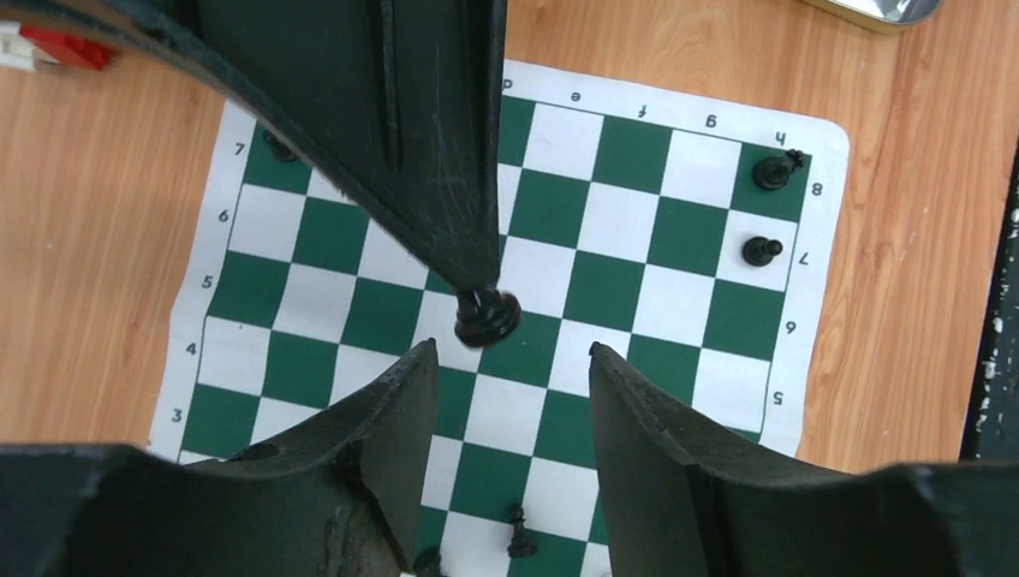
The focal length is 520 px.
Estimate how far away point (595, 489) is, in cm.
26.8
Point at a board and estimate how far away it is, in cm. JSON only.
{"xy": [635, 204], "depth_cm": 27.4}
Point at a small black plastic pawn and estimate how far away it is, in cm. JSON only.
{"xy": [522, 547], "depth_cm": 25.8}
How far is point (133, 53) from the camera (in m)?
0.29
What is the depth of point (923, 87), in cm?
27.3
